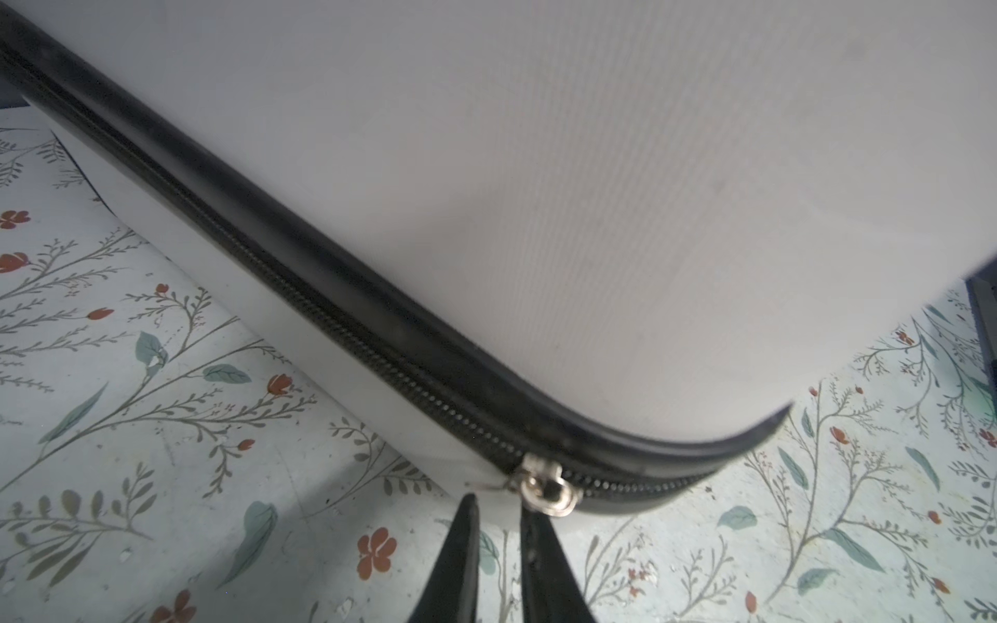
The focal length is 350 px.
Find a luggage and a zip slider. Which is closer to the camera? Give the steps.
Luggage: pixel (562, 224), depth ≈ 4.5 cm
Zip slider: pixel (558, 489), depth ≈ 7.1 cm
Comparison: 4.5 < 7.1
Closer: luggage
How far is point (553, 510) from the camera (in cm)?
7.1
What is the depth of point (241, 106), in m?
0.07
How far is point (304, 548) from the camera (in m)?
0.14
